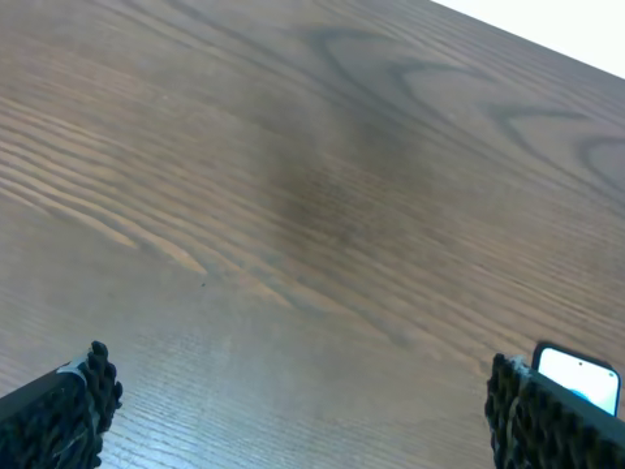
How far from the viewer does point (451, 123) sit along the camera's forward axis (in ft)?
1.356

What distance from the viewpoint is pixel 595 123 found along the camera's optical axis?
0.438 metres

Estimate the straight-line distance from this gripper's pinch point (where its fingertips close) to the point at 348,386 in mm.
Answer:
260

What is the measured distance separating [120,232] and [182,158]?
0.268 ft

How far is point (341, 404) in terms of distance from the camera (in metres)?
0.334

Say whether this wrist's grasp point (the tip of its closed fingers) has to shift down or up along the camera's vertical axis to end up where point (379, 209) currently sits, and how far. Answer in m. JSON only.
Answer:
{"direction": "up", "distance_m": 0.057}

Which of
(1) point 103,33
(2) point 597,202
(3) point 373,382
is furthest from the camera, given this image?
(2) point 597,202

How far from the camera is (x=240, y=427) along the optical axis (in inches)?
12.55

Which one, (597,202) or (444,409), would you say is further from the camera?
(597,202)

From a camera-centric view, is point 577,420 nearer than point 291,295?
Yes

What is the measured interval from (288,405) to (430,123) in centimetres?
28.7

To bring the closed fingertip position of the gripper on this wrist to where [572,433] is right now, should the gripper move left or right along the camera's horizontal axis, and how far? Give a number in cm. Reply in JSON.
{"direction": "right", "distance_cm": 4.8}

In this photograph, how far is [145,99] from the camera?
0.374 metres

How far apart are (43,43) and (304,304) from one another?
1.082 ft

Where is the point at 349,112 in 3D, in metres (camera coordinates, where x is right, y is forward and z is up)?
(0.035, 0.400, 0.115)

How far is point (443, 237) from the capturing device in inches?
15.04

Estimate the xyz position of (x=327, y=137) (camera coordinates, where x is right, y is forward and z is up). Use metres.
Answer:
(0.013, 0.390, 0.089)

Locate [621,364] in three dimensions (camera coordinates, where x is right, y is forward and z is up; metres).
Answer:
(0.274, 0.376, -0.115)

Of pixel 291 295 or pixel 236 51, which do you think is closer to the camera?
pixel 291 295

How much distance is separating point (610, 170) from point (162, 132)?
17.15 inches

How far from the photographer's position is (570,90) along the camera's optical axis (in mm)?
444

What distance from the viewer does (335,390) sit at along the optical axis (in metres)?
0.336

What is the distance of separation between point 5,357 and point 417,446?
32.1cm

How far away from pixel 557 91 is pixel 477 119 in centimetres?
10.2

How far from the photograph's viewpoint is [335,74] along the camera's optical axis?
1.339ft

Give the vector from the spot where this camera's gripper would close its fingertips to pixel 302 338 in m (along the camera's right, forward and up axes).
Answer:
(-0.006, 0.247, -0.050)

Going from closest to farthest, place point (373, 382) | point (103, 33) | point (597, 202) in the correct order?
point (373, 382), point (103, 33), point (597, 202)
